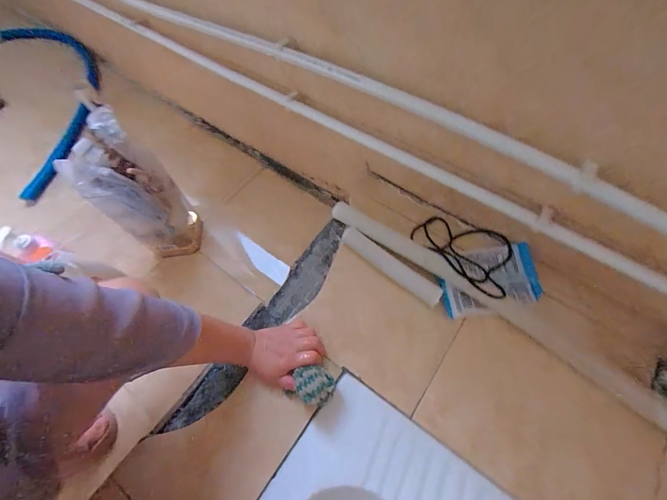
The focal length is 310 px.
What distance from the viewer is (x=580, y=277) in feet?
1.711

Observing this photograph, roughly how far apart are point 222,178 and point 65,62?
0.816 metres

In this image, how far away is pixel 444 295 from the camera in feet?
1.685

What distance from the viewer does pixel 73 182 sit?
0.501m

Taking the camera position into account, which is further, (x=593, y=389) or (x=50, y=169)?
(x=50, y=169)

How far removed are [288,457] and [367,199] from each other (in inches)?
17.79

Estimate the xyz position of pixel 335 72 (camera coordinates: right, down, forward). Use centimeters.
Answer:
(0.3, -26.8, 47.0)

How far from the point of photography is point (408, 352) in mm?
488

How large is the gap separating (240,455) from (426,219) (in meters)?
0.495

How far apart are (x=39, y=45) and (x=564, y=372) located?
6.255 ft

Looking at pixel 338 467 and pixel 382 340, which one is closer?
pixel 338 467

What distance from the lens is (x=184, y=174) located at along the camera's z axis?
0.997m

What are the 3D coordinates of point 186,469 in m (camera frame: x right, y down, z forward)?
(-0.205, 0.306, 0.434)

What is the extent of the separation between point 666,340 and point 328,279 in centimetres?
52.0

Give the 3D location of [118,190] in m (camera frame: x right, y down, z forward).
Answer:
(-0.371, -0.103, 0.538)

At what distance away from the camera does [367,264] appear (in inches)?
21.96

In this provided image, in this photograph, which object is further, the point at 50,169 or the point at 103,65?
the point at 103,65

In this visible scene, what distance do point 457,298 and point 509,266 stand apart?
0.122 meters

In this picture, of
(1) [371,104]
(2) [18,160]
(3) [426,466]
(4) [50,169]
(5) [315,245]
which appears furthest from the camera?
(2) [18,160]

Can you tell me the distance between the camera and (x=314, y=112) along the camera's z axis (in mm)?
586

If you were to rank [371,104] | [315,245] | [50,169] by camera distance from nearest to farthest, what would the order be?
1. [371,104]
2. [315,245]
3. [50,169]

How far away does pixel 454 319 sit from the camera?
1.657 feet

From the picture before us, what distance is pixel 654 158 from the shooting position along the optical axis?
0.365 metres
